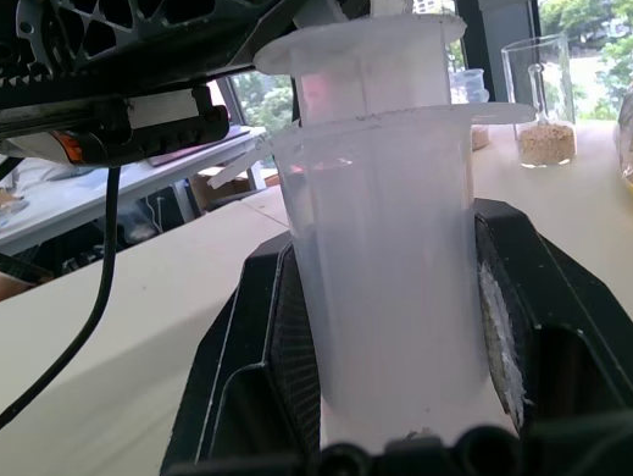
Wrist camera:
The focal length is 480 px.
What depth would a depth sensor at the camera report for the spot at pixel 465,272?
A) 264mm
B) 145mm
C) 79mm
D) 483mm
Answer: C)
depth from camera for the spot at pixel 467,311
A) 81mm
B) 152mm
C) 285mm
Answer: A)
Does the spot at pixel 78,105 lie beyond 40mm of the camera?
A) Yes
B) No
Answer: A)
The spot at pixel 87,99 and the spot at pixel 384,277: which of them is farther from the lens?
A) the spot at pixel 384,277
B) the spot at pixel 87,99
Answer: B)
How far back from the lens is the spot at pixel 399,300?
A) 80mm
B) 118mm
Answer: A)
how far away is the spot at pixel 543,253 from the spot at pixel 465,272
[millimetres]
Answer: 14mm.
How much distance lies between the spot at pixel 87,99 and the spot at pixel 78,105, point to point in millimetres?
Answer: 3mm.
